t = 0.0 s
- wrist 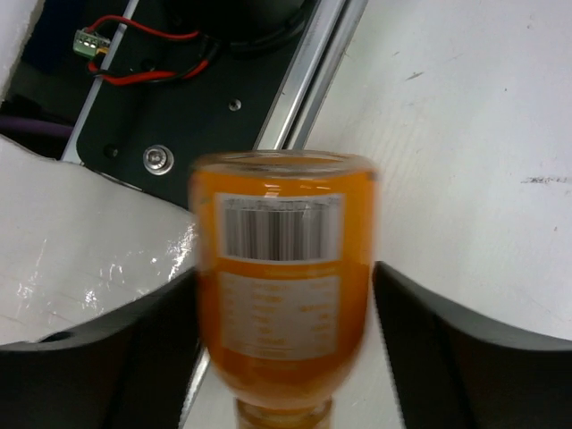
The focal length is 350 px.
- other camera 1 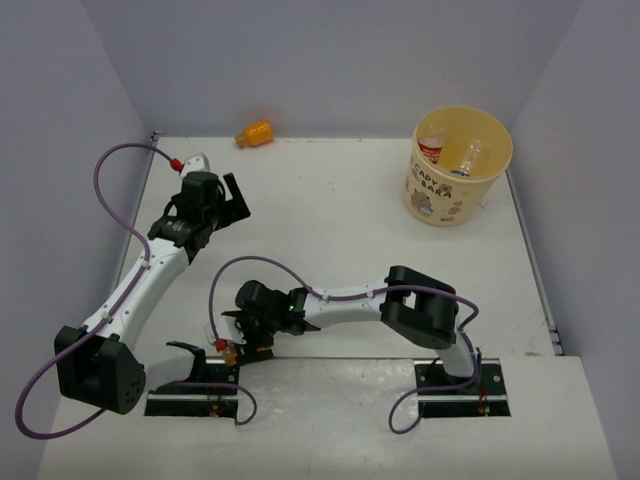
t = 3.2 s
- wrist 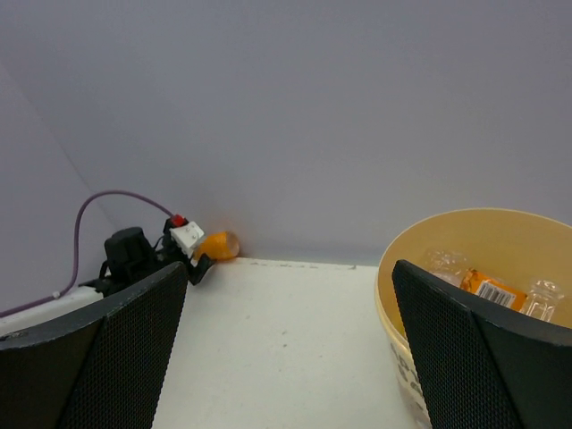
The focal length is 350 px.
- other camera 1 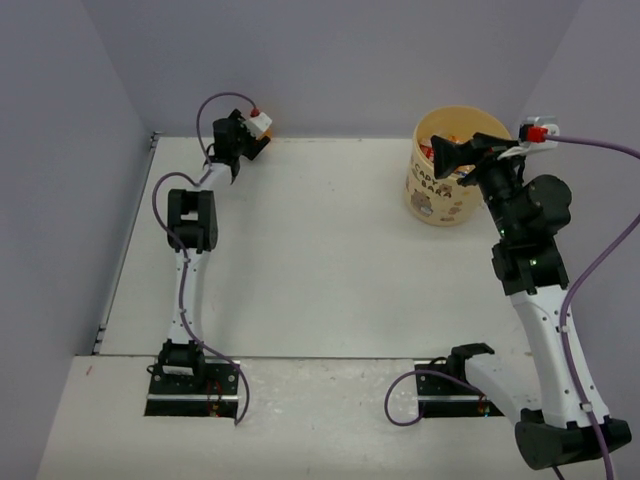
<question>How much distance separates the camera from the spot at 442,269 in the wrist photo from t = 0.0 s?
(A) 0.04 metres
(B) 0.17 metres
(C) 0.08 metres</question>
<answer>B</answer>
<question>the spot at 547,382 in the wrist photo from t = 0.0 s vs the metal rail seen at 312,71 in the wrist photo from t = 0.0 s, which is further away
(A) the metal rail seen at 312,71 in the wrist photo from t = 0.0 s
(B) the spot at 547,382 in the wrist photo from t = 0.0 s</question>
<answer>A</answer>
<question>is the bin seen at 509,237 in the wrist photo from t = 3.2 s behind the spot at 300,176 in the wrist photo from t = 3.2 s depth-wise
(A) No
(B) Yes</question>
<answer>A</answer>
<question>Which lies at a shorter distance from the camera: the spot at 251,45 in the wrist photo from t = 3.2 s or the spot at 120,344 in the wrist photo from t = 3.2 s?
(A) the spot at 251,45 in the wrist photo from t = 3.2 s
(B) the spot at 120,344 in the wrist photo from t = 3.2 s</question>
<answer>B</answer>
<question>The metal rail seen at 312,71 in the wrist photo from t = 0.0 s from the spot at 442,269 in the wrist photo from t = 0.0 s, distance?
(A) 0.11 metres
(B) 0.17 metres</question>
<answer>A</answer>
